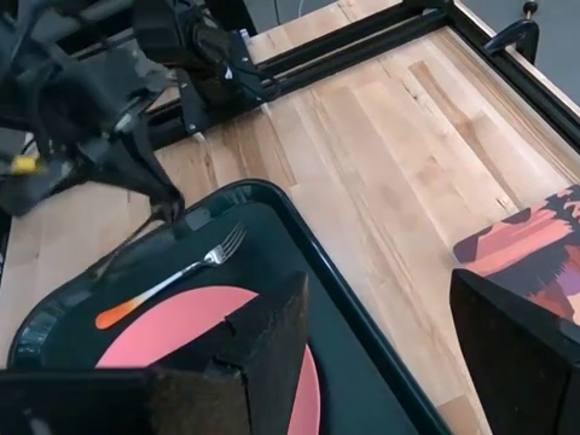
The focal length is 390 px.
Counting only the direction the gripper points, the tray at column 376, row 402 is ahead of the jaw tips by 17 centimeters.
Compared with the fingertips, the fork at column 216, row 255 sits off to the side by 17 centimeters to the left.
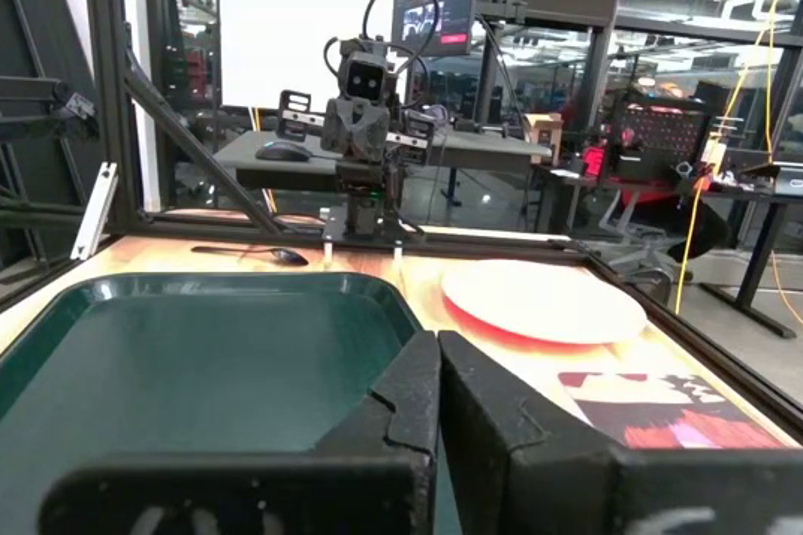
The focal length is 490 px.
Counting only the direction the gripper points, the tray at column 165, row 362 is ahead of the jaw tips by 27 centimeters.
Compared with the fingertips, the tray at column 165, row 362 sits off to the side by 21 centimeters to the left.
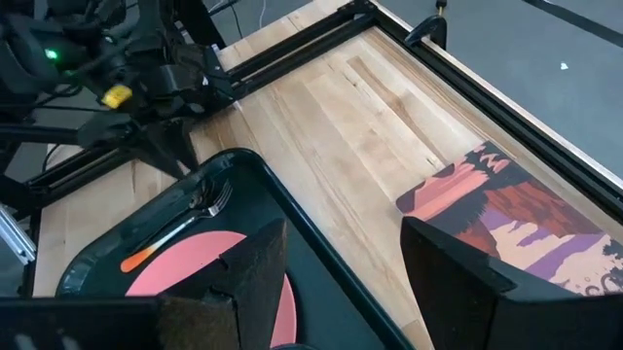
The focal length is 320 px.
Counting only the direction the gripper points, the tray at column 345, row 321 is ahead of the jaw tips by 18 centimeters.
